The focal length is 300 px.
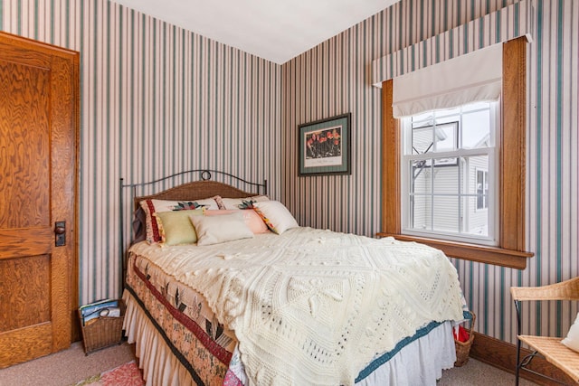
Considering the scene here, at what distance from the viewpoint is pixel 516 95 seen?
196cm

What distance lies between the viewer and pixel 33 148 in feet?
7.04

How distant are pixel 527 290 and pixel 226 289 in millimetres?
1672

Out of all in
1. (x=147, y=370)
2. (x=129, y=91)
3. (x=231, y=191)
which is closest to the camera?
(x=147, y=370)

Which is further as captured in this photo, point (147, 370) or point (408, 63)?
point (408, 63)

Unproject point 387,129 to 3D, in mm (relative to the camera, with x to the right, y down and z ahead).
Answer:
(869, -561, 2658)

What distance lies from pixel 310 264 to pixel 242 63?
2.63 metres

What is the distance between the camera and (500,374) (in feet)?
6.43

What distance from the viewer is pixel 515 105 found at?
1.96m

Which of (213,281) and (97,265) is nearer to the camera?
(213,281)

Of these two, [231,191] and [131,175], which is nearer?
[131,175]

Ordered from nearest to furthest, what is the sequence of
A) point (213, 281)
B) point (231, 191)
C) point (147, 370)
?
point (213, 281) → point (147, 370) → point (231, 191)

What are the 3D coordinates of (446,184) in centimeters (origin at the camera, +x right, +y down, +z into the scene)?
(126, -7, 241)

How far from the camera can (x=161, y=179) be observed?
280cm

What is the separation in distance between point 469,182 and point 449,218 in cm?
32

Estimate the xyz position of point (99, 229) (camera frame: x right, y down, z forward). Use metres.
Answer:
(-1.56, 0.30, 2.47)

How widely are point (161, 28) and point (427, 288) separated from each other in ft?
10.1

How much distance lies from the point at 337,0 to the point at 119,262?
289cm

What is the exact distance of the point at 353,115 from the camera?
2.96 meters

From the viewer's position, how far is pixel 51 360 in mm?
2115

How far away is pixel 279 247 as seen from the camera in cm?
207

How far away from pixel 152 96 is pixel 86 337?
2026 millimetres

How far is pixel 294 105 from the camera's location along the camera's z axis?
361 cm
